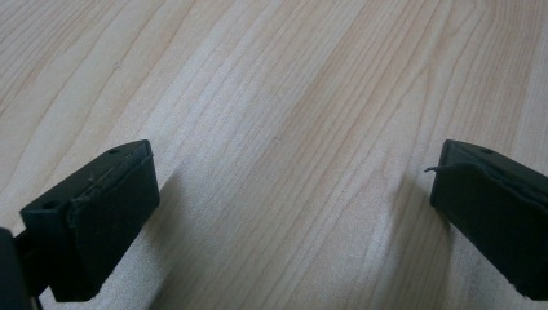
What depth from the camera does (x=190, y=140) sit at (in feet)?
0.341

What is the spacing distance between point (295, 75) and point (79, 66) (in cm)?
9.1

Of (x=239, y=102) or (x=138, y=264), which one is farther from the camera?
(x=239, y=102)

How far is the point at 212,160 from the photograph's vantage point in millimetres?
101

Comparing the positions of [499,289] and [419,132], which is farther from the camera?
[419,132]

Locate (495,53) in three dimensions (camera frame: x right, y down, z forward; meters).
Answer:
(0.096, -0.044, 0.120)

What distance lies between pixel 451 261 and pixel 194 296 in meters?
0.080

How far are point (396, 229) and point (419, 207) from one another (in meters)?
0.012

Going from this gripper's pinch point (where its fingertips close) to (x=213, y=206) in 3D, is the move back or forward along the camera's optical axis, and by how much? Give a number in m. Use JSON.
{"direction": "back", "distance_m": 0.017}

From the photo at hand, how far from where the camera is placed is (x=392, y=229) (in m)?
0.091

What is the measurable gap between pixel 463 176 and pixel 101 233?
3.52 inches

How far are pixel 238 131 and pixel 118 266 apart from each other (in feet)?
0.195

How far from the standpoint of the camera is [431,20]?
128 mm

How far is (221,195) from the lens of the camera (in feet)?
0.315

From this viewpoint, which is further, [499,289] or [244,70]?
[244,70]

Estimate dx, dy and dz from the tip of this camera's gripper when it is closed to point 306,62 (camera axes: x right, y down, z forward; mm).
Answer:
(4, -41, 6)

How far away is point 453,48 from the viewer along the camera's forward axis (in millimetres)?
121

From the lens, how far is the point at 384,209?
0.094m

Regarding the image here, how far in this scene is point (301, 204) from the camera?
0.095m

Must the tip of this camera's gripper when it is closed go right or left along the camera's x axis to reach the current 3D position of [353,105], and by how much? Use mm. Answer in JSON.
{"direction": "right", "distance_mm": 21}

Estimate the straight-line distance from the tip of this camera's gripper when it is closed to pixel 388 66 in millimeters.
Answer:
55

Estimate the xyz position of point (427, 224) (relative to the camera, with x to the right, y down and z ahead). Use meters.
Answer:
(0.050, 0.023, 0.092)

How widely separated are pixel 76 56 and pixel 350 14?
122 millimetres

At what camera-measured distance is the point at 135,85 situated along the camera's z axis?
113 millimetres

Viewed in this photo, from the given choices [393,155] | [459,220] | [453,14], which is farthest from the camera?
[453,14]

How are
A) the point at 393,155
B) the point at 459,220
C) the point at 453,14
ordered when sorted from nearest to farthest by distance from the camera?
the point at 459,220 → the point at 393,155 → the point at 453,14

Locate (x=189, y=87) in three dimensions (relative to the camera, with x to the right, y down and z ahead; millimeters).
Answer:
(-34, -28, 113)
